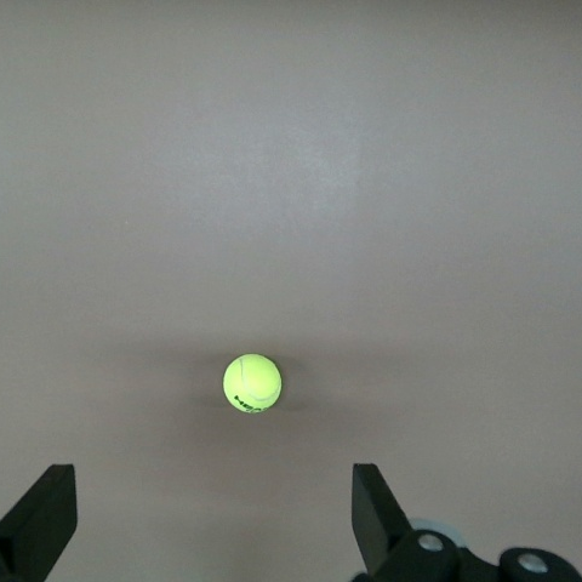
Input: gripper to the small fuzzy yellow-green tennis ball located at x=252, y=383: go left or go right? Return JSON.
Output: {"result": "right"}
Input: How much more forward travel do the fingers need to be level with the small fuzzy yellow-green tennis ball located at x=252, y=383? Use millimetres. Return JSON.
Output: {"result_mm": 337}
